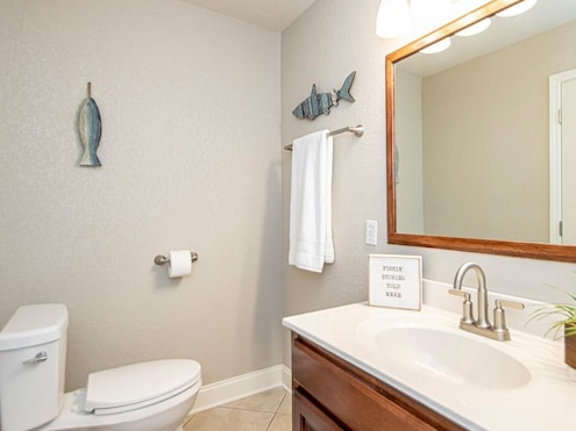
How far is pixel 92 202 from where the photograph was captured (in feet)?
5.79

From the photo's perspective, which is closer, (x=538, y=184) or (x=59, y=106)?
(x=538, y=184)

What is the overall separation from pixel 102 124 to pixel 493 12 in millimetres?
1794

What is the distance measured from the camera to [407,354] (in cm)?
104

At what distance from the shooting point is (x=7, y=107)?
5.24ft

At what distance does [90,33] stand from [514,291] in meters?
2.19

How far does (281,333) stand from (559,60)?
204cm

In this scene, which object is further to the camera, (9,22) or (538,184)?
(9,22)

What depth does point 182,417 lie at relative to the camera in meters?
1.45

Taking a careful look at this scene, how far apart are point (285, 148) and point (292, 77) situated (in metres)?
0.47

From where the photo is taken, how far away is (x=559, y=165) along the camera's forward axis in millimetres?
897

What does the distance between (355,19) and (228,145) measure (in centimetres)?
101

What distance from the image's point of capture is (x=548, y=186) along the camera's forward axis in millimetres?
920

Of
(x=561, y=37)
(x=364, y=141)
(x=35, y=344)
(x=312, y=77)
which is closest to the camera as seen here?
(x=561, y=37)

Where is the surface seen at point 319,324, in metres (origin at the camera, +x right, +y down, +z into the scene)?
(0.11, 0.36, 1.10)

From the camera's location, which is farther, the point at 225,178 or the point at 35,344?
the point at 225,178

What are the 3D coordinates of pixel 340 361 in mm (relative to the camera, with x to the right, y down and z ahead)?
(147, 400, 919)

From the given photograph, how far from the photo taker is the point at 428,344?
3.43 ft

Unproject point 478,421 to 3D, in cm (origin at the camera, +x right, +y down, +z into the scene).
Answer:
(33, 35, 56)

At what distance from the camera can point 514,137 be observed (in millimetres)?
1006

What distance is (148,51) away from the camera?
1869 millimetres

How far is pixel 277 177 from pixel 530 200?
1541mm

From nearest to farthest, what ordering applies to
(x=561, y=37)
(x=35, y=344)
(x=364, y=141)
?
(x=561, y=37) < (x=35, y=344) < (x=364, y=141)
